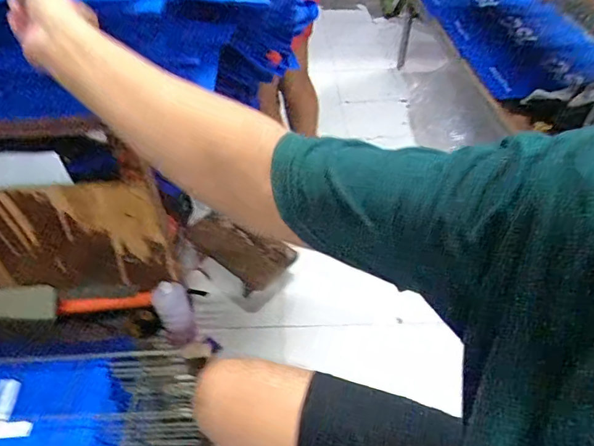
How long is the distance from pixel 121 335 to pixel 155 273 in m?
0.268

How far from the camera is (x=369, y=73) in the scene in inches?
87.90

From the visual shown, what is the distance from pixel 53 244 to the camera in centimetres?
103.1

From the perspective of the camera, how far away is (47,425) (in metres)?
0.665

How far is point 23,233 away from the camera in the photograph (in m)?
1.001

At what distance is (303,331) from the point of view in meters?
1.272

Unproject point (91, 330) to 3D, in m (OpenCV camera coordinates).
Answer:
(-0.582, 0.304, 1.229)

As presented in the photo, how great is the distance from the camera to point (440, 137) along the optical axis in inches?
65.97

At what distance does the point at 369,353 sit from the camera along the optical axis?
1.244 meters

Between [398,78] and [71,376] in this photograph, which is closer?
[71,376]

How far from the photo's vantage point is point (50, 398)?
2.281 ft

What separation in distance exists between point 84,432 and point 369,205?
23.99 inches

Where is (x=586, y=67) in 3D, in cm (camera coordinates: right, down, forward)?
(99.0, -53.2, 152.5)

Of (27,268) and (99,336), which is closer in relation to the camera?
(27,268)

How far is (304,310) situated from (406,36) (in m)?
1.896

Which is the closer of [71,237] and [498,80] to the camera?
[71,237]

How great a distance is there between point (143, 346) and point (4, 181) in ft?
1.816

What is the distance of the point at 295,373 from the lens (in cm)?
57.3

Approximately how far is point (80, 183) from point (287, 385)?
2.121ft

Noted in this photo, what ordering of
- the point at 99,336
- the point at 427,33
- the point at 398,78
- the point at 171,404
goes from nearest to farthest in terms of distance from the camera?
the point at 171,404 < the point at 99,336 < the point at 398,78 < the point at 427,33

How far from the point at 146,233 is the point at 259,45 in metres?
0.521

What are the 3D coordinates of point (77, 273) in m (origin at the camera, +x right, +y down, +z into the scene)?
(-0.556, 0.129, 1.097)

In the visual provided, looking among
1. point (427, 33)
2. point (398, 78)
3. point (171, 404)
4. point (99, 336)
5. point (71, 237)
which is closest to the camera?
point (171, 404)
